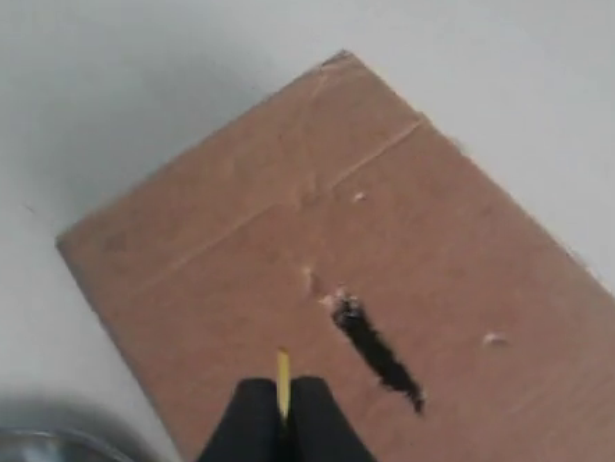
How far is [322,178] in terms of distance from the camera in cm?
25.4

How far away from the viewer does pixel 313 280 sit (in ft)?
0.771

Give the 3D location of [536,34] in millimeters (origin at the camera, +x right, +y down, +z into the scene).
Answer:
(134, -116, 415)

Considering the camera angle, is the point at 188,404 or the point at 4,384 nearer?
the point at 188,404

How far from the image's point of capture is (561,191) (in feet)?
1.197

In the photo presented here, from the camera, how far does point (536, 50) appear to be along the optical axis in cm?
40.9

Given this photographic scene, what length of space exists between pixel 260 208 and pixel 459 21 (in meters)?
0.239

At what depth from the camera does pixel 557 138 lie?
0.380 meters

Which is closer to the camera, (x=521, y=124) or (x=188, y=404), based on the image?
(x=188, y=404)

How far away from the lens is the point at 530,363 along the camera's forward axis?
217mm

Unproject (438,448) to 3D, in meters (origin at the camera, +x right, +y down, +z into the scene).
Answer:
(0.039, 0.065, 0.207)

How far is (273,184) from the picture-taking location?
10.03 inches

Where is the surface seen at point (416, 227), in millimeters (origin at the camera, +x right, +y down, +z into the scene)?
(38, -1, 241)

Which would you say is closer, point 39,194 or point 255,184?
point 255,184

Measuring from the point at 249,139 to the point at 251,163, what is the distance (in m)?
0.011

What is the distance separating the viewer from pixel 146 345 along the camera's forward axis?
0.753 feet

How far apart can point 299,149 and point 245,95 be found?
16.7 cm

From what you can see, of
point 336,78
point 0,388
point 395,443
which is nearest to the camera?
point 395,443

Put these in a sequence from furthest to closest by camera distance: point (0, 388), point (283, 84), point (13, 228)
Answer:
point (283, 84) → point (13, 228) → point (0, 388)

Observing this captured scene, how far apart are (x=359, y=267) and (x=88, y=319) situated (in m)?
0.180

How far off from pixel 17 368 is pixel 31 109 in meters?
0.169

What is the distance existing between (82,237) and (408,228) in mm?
119

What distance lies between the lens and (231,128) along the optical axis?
269 mm
